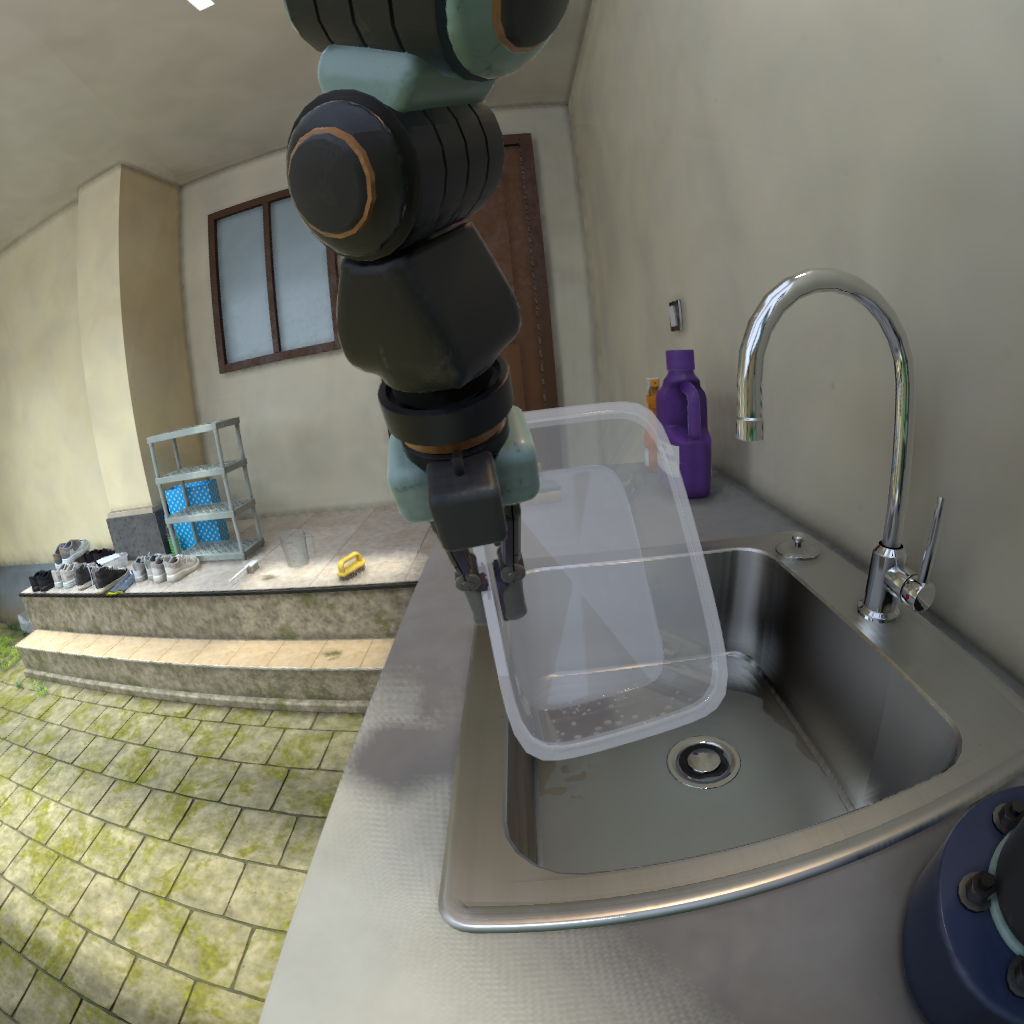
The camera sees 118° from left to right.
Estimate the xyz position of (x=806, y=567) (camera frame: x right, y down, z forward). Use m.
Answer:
(0.394, 0.074, 0.581)

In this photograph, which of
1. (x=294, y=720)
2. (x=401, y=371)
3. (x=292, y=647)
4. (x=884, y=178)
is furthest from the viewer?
(x=292, y=647)

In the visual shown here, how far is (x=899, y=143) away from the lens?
325 mm

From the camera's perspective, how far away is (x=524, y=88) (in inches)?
77.80

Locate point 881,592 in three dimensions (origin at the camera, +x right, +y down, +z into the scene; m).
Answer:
(0.397, 0.086, 0.426)

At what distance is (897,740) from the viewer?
337 millimetres

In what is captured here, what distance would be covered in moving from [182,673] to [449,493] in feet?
7.303

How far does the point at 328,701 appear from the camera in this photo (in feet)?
5.681

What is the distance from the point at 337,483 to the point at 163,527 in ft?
3.559

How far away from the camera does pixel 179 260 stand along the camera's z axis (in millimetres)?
2389

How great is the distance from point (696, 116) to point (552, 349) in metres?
1.781

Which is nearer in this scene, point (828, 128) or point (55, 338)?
point (828, 128)

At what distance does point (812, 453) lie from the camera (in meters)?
0.685

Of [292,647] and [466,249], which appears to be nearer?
[466,249]

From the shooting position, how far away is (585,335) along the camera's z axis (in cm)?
259.8

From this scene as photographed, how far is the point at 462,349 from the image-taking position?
0.426 feet

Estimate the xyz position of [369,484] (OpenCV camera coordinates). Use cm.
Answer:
(-84.3, -16.3, 285.5)

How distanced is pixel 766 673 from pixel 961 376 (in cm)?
47.8

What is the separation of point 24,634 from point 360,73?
4.257m

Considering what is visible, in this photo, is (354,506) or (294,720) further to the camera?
(354,506)

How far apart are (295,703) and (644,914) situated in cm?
185.5

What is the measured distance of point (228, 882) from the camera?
0.954m

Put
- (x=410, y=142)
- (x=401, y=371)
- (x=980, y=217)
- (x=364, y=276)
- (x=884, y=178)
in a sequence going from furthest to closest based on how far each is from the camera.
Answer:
(x=884, y=178) > (x=980, y=217) > (x=401, y=371) > (x=364, y=276) > (x=410, y=142)
